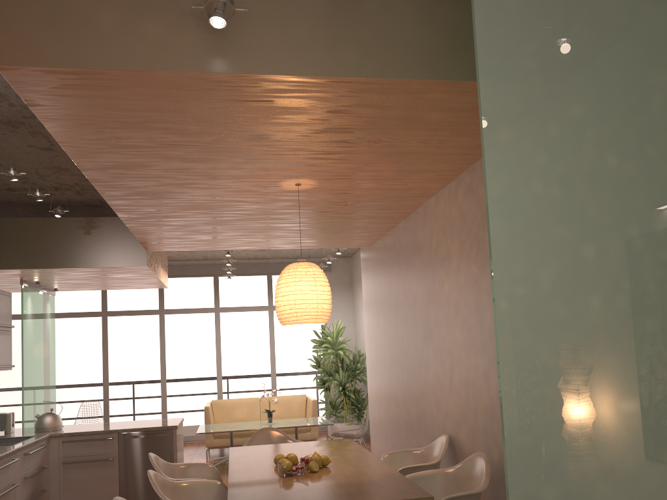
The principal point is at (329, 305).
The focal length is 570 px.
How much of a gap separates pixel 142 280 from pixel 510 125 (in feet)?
22.2

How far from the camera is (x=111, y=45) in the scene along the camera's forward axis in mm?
2430

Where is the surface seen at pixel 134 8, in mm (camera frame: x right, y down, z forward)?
(-833, -1274, 2460)

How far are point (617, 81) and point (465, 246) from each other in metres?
2.52

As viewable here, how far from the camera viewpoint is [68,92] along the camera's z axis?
2611mm

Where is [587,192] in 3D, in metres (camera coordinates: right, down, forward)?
(0.70, -0.31, 1.56)

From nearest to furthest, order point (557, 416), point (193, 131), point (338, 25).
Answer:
point (557, 416), point (338, 25), point (193, 131)

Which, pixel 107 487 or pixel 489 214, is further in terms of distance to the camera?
pixel 107 487

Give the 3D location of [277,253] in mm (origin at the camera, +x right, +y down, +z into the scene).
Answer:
(-960, -962, 10585)

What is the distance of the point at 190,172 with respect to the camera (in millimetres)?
3827

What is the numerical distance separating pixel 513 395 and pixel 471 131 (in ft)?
7.40

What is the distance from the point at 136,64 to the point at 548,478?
2.24 meters

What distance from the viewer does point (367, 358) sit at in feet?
23.8

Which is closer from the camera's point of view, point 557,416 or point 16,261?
point 557,416

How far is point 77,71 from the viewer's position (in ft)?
7.97

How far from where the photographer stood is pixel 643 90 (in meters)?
1.62

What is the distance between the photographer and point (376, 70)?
2619 mm

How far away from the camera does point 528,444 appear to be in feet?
4.84

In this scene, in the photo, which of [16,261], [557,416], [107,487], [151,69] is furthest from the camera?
[16,261]

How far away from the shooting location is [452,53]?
2.69m

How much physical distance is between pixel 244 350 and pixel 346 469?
7.52 meters

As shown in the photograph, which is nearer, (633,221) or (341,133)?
(633,221)

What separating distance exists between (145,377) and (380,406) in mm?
5625
